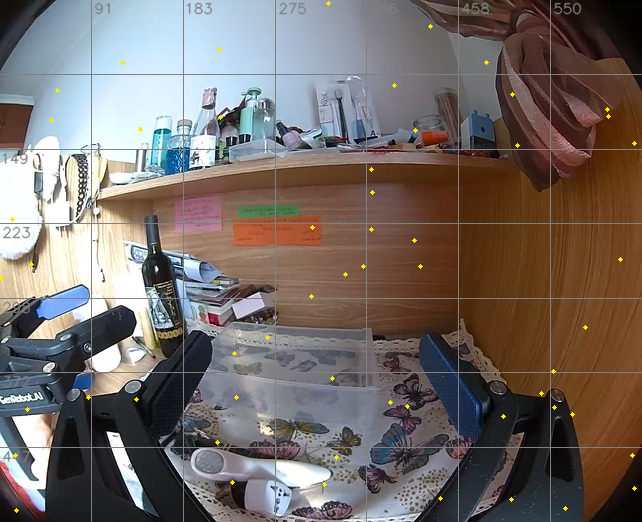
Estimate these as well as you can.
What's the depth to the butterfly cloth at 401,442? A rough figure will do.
The butterfly cloth at 401,442 sits about 24 centimetres away.

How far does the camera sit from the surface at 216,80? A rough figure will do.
Roughly 49 centimetres.

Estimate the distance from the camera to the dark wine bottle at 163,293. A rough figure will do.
Looks like 41 centimetres.

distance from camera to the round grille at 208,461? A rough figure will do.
Roughly 18 centimetres from the viewpoint.

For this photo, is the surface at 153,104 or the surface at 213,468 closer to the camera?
The surface at 213,468 sits closer.

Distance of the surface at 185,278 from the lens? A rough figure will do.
Around 48 centimetres.

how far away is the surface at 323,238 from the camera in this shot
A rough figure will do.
Approximately 53 centimetres.

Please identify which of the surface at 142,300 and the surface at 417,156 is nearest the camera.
The surface at 417,156 is closer.

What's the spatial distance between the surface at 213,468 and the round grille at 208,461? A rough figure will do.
Around 1 centimetre.

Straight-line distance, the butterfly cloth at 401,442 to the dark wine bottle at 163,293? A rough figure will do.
Somewhere around 46 centimetres.

